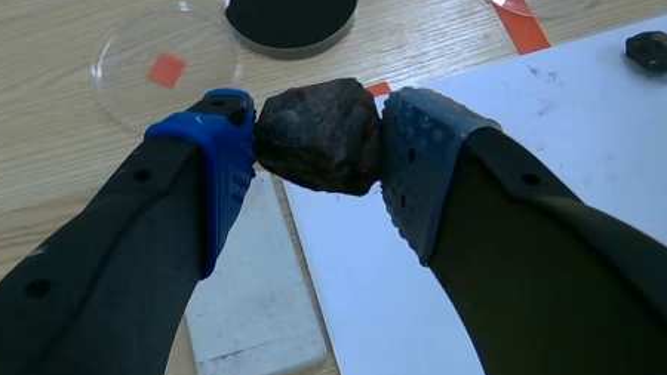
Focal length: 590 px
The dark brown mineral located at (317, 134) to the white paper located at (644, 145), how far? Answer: around 26.7cm
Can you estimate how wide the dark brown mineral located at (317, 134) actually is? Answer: around 3.1cm
